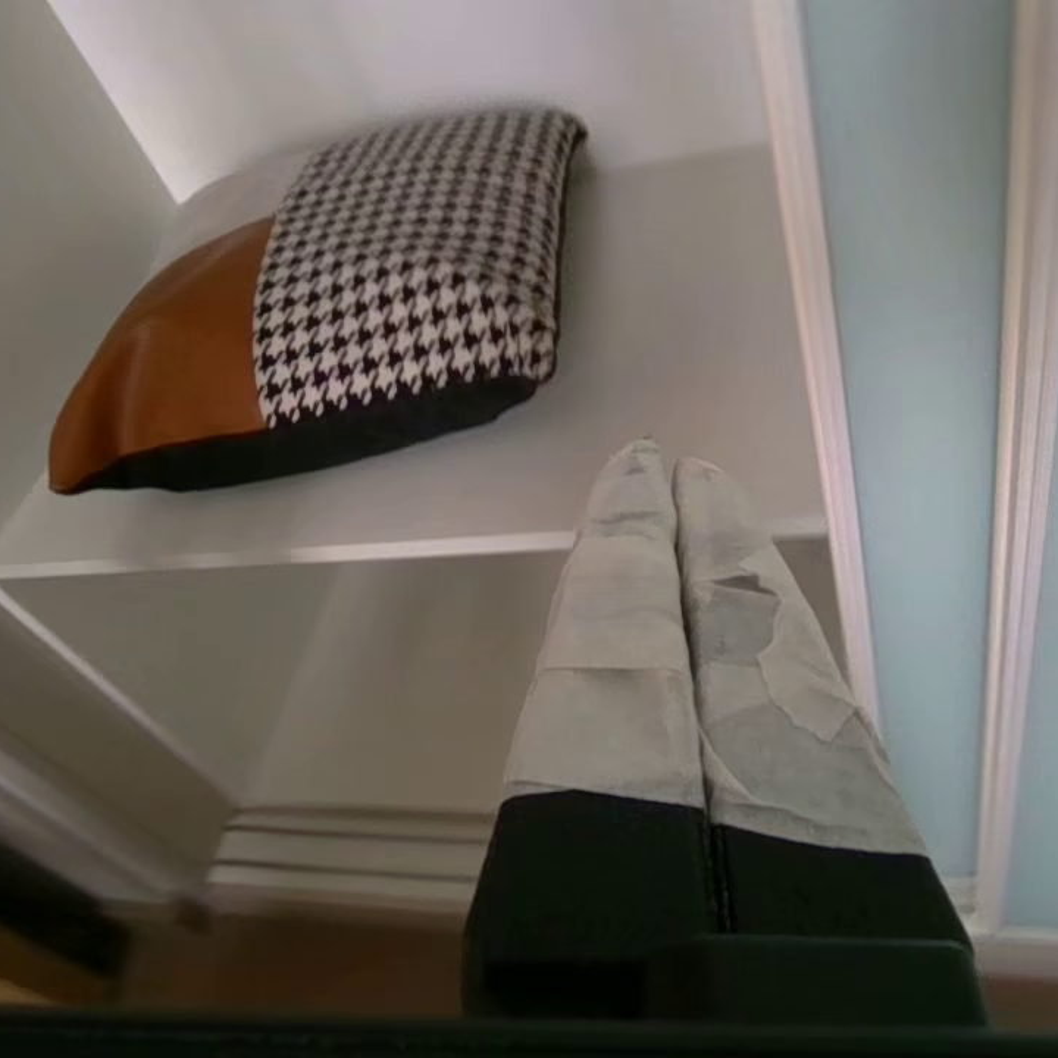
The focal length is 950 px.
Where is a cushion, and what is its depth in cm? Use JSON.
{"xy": [379, 291], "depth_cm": 66.3}
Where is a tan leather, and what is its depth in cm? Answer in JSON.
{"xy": [165, 391], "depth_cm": 69.4}
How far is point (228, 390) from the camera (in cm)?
68.3
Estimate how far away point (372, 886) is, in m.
1.01
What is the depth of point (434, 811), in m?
1.03
